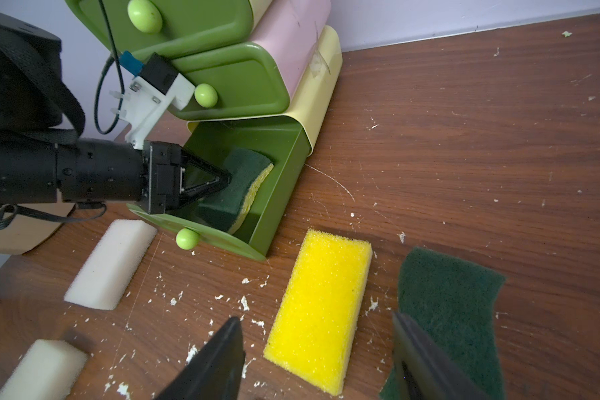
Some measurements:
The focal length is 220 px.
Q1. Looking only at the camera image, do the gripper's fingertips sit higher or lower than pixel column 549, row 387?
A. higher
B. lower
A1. A

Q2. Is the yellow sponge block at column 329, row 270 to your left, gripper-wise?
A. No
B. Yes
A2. A

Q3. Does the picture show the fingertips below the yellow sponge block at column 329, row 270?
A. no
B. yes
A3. B

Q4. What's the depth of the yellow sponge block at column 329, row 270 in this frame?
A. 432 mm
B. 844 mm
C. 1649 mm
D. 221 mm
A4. D

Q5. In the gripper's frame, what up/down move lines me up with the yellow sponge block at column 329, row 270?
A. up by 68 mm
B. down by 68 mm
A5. B

